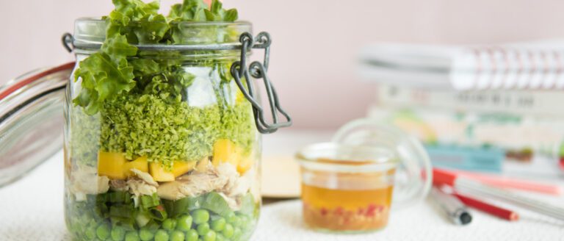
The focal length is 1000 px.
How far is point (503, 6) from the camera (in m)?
0.955
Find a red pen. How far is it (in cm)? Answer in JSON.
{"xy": [488, 208], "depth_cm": 67.2}
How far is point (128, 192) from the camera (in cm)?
53.5
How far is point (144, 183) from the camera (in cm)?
53.2
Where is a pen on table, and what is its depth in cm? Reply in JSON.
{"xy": [507, 182], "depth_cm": 76.8}
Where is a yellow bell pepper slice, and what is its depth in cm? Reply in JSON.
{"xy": [231, 156], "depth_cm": 55.0}
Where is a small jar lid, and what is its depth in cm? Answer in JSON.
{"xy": [403, 151], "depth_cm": 68.8}
